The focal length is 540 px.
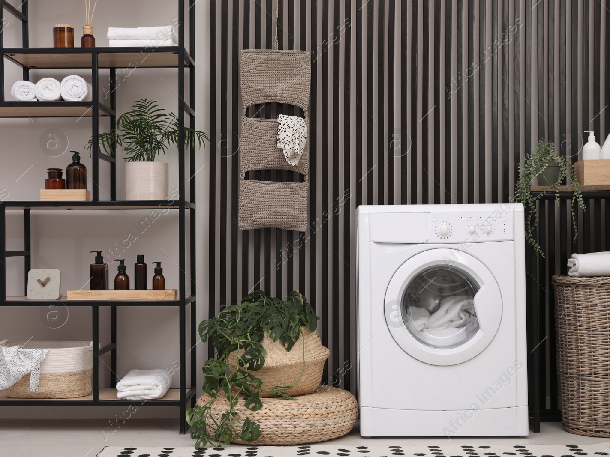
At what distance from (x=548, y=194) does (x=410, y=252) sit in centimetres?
71

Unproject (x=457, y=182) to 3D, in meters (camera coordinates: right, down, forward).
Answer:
(0.76, -0.23, 2.68)

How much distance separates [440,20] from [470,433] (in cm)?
196

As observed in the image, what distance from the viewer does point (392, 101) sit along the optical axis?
8.83 ft

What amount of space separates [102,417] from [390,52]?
7.55 ft

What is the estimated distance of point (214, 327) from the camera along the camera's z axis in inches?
89.0

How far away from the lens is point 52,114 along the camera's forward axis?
2.63 meters

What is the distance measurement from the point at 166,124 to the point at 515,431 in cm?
211

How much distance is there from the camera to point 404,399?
220cm

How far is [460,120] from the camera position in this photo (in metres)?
2.69

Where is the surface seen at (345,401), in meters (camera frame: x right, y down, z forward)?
(0.17, 0.74, 2.28)

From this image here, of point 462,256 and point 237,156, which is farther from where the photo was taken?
point 237,156

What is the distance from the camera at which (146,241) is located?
2.69 metres

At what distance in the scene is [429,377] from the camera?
219 centimetres

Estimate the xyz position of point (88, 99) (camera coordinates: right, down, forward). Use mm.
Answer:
(-1041, -623, 2598)

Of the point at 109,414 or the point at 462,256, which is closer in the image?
the point at 462,256

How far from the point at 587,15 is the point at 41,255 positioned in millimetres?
2965

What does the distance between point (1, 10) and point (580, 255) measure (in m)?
2.72

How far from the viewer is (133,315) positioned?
2.68 metres

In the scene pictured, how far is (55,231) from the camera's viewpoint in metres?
2.69
